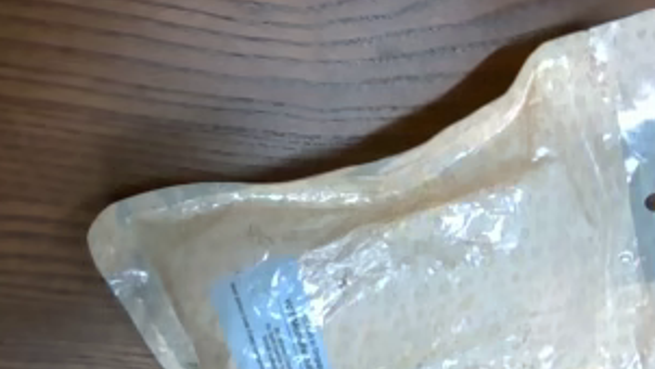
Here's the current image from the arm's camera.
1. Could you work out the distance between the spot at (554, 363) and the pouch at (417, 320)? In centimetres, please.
7.2 cm
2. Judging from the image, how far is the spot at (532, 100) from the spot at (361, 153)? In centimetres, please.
6.7 cm
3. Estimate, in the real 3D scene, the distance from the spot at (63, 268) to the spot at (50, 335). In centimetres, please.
2.9 cm
